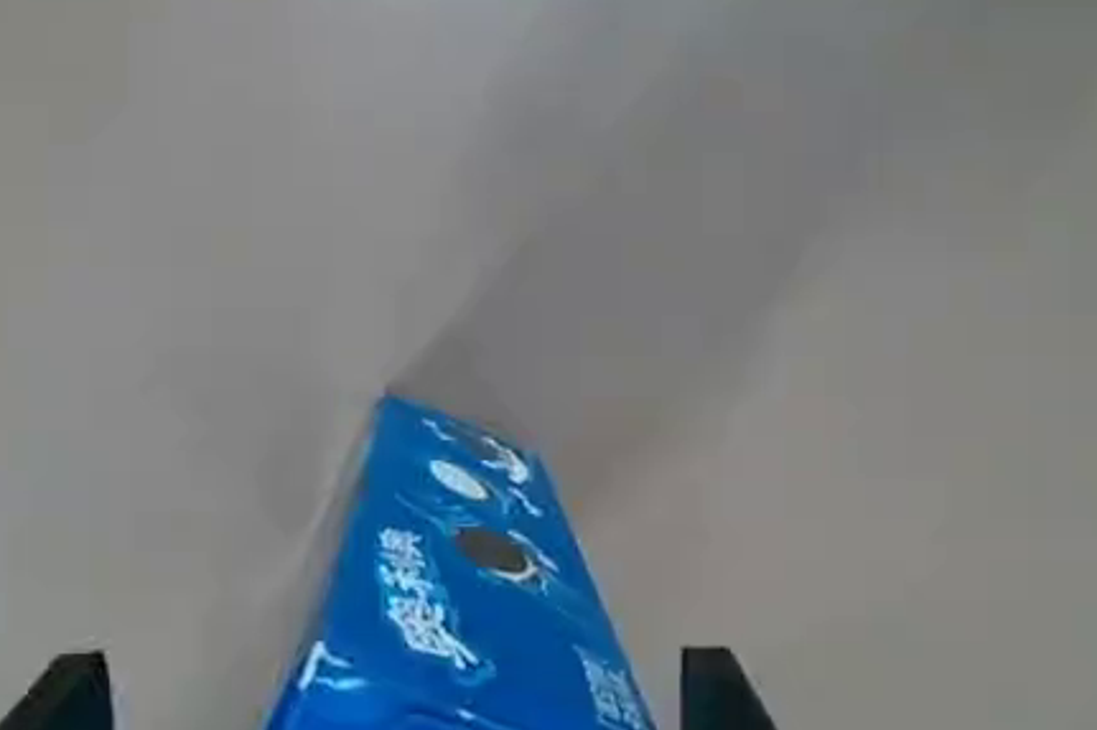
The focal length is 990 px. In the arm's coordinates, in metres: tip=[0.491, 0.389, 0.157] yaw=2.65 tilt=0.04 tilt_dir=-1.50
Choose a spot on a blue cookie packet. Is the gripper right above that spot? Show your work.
Blue cookie packet: at (469, 626)
Where the gripper would land: (405, 657)
Error right in the image ≈ 0.010 m
Error up in the image ≈ 0.007 m
Image right, in the arm's axes = (cos(yaw), sin(yaw)) = (cos(2.65), sin(2.65)) = (-0.882, 0.472)
Image up, in the arm's axes = (-sin(yaw), cos(yaw)) = (-0.472, -0.882)
Move = error right × image right + error up × image up = 0.010 × (-0.882, 0.472) + 0.007 × (-0.472, -0.882) = (-0.012, -0.001) m
Target = tip + move = (0.491, 0.389) + (-0.012, -0.001) = (0.479, 0.388) m
Length of the move = √((-0.012)² + (-0.001)²) = 0.012 m
Lined up (within 0.02 m)? 0.012 < 0.02, so yes
